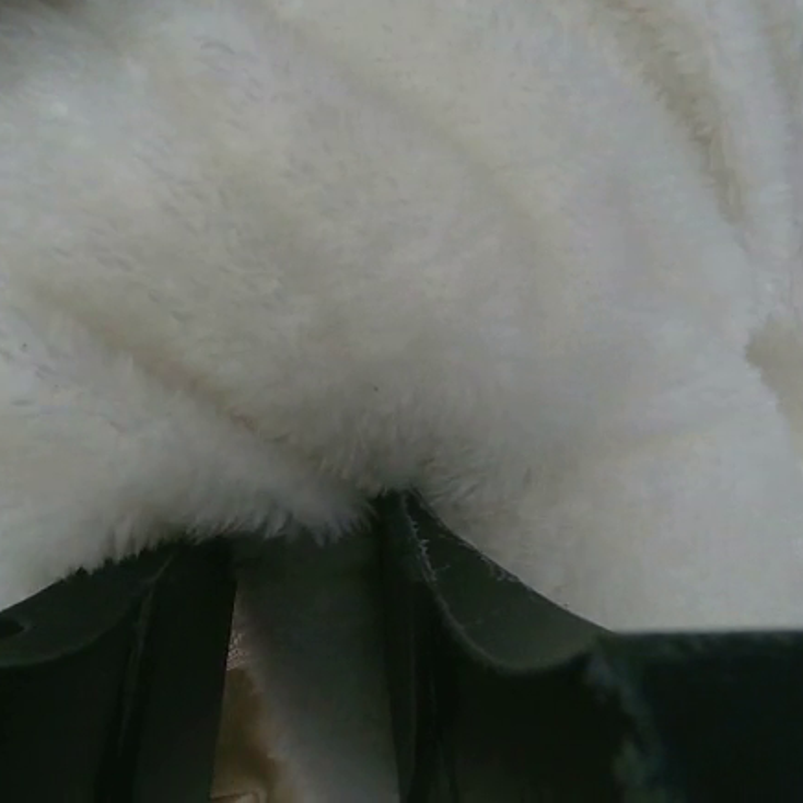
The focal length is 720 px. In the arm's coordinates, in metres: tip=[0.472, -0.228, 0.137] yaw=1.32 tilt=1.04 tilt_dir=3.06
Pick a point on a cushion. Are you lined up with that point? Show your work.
Cushion: pixel (352, 214)
Spot straight below the gripper: (305, 485)
Gap right in the picture ≈ 0.018 m
Gap up in the picture ≈ 0.044 m
Picture right, in the arm's axes = (cos(yaw), sin(yaw)) = (cos(1.32), sin(1.32)) = (0.248, 0.969)
Picture up, in the arm's axes = (-sin(yaw), cos(yaw)) = (-0.969, 0.248)
Move = gap right × picture right + gap up × picture up = 0.018 × (0.248, 0.969) + 0.044 × (-0.969, 0.248) = (-0.038, 0.028) m
New position = tip + move = (0.472, -0.228) + (-0.038, 0.028) = (0.434, -0.200) m
Length of the move = √((-0.038)² + 0.028²) = 0.047 m
Lined up (within 0.02 m)? 0.047 ≥ 0.02, so no
